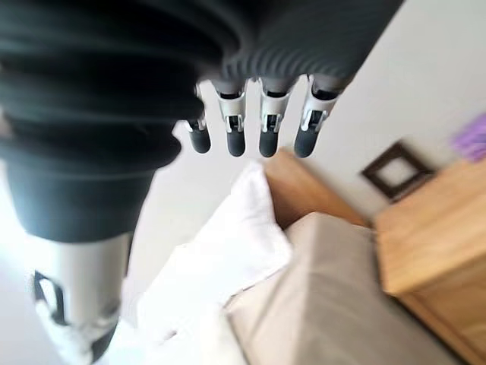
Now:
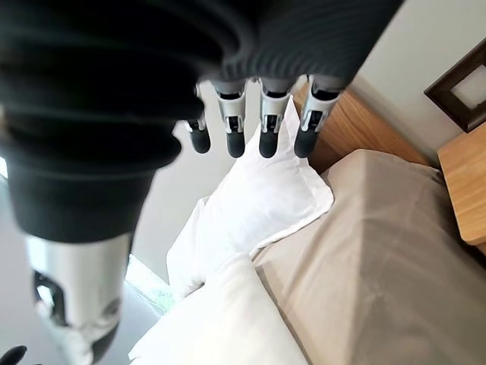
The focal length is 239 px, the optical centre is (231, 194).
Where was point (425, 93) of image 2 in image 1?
[362, 171]
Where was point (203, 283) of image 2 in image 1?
[176, 332]
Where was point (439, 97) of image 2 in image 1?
[372, 176]
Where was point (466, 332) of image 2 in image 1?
out of view
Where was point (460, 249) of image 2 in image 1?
[390, 301]
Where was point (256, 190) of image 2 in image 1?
[229, 242]
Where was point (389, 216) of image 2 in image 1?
[331, 271]
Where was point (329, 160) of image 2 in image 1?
[290, 219]
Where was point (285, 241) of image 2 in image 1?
[253, 290]
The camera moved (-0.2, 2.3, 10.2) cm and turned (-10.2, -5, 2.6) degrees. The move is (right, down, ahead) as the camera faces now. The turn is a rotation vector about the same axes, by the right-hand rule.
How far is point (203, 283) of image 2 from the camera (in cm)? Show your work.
Match in image 1: (176, 332)
Lens distortion: small
Without the rotation = (176, 332) rotated by (10.2, 5, -2.6) degrees = (206, 280)
Shift in x = 206 - 203 = 3 px, too small to triangulate
Depth by eye: about 88.1 cm
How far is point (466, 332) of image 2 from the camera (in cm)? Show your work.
Match in image 1: out of view, so can't triangulate
Depth by eye: about 28.5 cm
